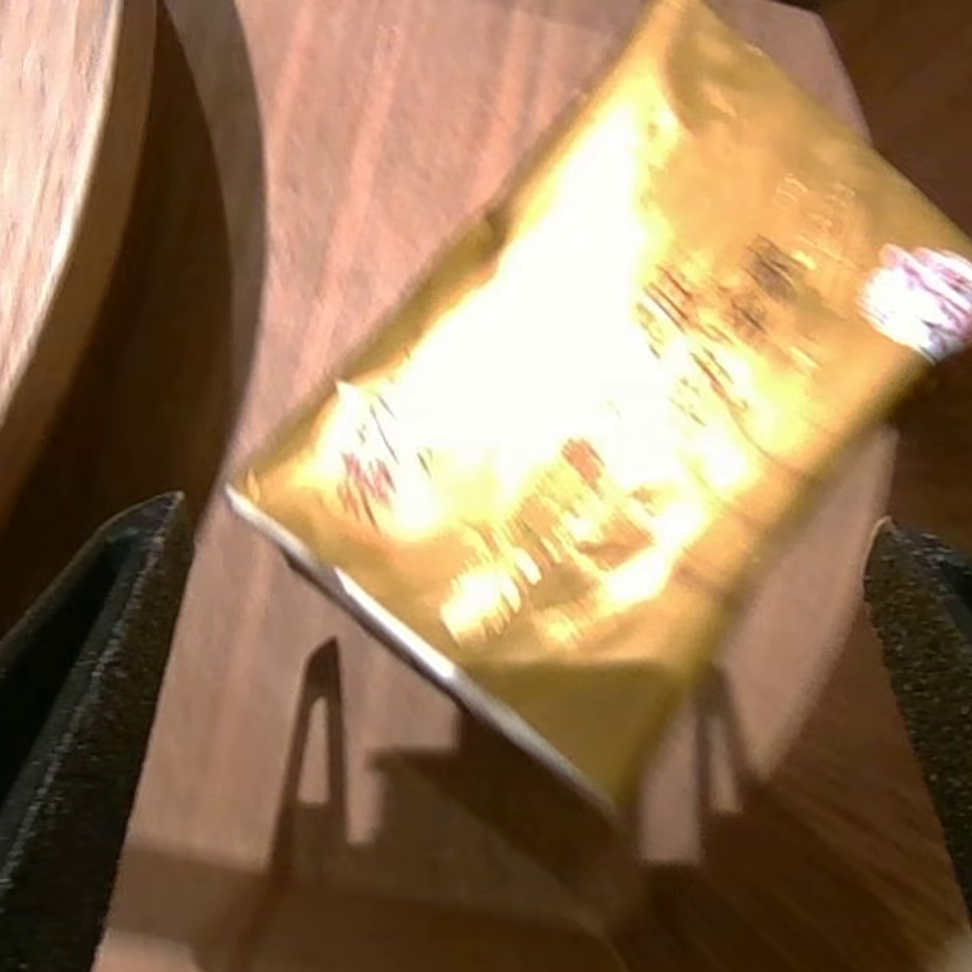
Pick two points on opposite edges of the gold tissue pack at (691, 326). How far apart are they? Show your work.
Real size ≈ 13.1 cm
Edges: (412, 660), (853, 133)
Size in the image = √((853 - 412)² + (660 - 133)²) = 687 px
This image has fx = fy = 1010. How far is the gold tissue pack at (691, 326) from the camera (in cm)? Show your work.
Depth = focal length · real size / size in the image = 1010 · 13.1 / 687 = 19.3 cm
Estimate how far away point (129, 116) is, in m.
0.15
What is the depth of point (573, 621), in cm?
18.1
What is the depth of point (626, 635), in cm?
18.2
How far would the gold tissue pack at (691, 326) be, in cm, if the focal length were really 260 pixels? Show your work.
Depth = focal length · real size / size in the image = 260 · 13.1 / 687 = 5.0 cm
